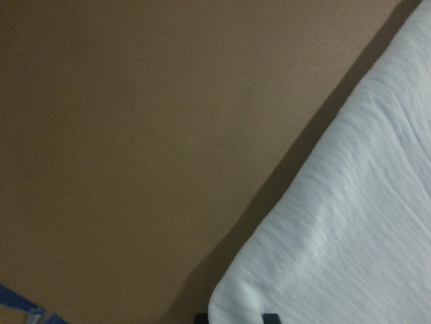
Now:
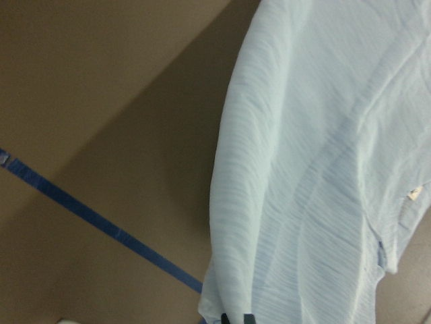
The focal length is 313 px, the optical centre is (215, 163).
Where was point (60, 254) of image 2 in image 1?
out of view
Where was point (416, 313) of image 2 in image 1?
out of view
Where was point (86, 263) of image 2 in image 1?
out of view
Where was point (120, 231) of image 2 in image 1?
out of view
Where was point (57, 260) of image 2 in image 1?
out of view
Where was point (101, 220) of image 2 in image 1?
out of view
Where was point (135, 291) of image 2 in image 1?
out of view
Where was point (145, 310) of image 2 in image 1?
out of view
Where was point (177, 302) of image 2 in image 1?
out of view
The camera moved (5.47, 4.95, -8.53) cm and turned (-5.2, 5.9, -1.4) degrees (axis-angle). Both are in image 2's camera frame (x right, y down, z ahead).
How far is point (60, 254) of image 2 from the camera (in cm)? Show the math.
In image 1: out of view, so can't triangulate
Depth ≈ 23.3 cm
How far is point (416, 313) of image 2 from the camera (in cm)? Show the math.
In image 1: out of view, so can't triangulate
Depth ≈ 46.9 cm
